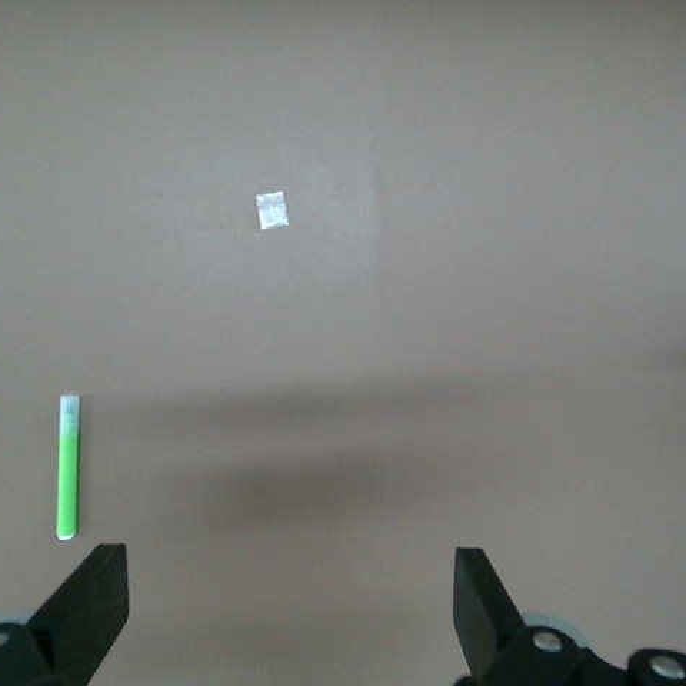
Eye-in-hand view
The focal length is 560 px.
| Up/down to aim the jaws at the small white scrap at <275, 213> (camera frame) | up |
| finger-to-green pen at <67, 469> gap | 40.1cm |
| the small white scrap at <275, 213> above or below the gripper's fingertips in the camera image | above |
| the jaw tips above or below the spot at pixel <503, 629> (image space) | above |
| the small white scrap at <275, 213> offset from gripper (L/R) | left: 3.5cm |
